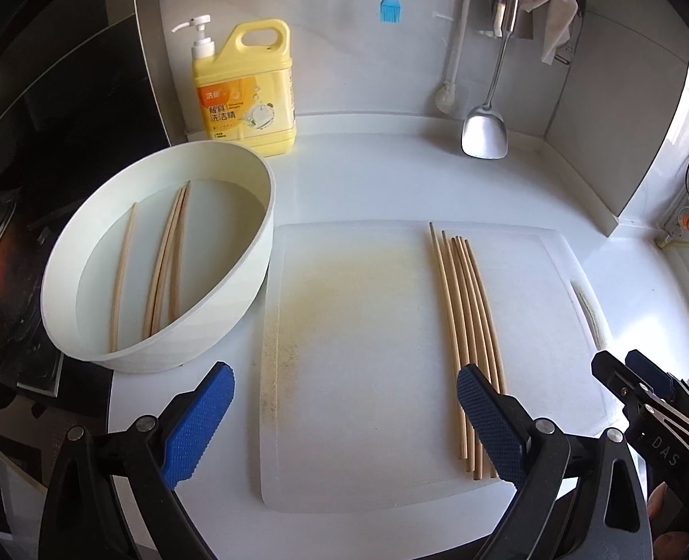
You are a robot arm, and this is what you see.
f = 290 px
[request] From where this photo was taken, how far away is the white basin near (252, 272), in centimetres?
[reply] 21.2 centimetres.
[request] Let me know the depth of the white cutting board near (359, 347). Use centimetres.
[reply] 22.6 centimetres.
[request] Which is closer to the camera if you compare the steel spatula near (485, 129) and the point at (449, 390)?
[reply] The point at (449, 390).
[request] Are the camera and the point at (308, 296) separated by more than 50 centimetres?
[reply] No.
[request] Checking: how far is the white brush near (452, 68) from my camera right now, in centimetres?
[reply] 36.4 centimetres.
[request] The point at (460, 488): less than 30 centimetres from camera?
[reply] Yes.
